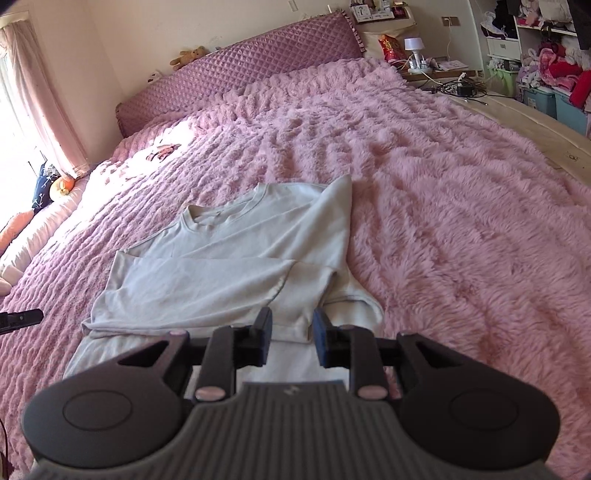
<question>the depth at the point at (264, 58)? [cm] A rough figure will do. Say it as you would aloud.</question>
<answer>One hundred sixty centimetres.</answer>
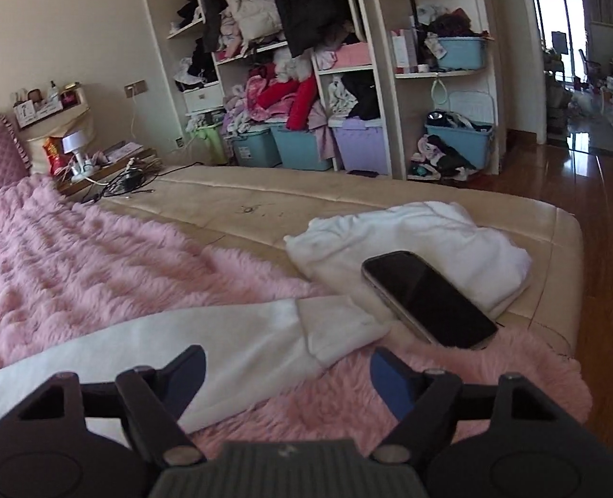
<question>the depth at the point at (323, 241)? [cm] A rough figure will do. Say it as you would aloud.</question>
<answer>Fifty centimetres.</answer>
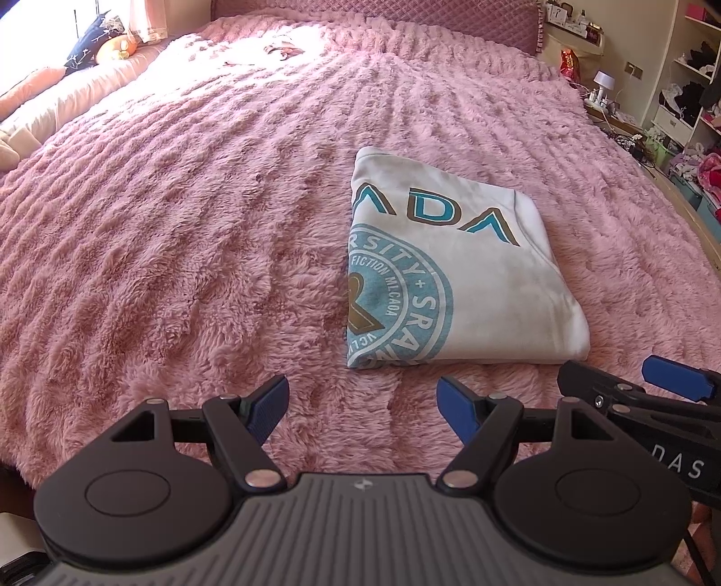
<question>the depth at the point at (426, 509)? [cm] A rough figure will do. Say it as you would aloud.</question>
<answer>Five centimetres.</answer>
